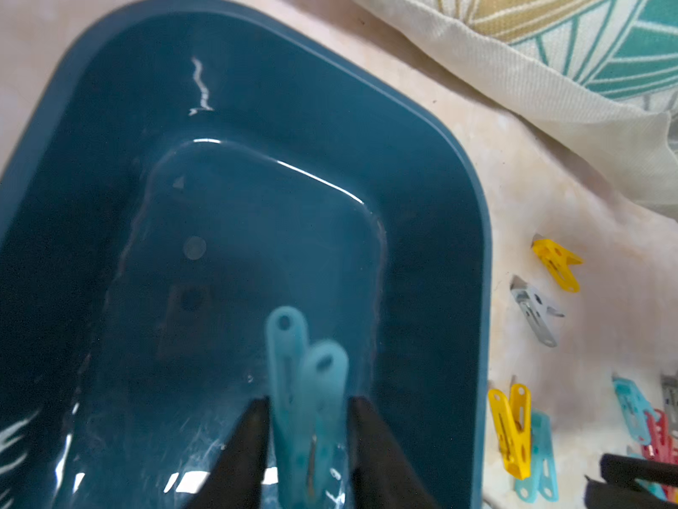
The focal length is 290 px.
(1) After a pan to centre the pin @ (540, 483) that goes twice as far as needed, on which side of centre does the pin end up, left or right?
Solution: Left
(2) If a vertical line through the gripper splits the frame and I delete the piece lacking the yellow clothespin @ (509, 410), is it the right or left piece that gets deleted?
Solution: Left
